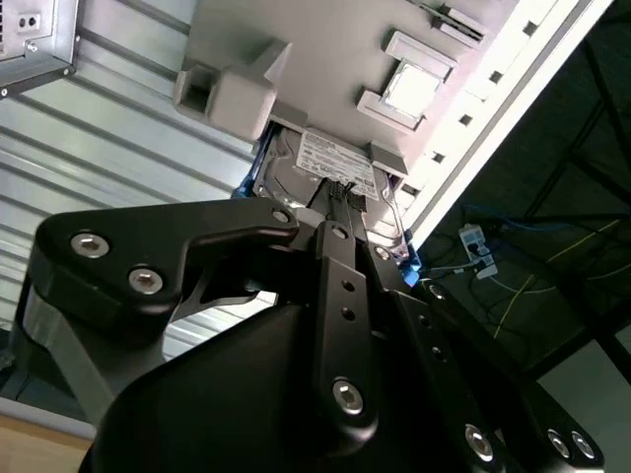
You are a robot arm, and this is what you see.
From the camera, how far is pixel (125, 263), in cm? 7.2 cm
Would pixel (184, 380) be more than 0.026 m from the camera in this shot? yep
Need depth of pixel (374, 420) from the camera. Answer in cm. 6.3 cm
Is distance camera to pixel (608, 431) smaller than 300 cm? yep
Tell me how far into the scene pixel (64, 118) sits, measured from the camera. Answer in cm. 35.2 cm
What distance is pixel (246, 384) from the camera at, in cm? 6.6 cm
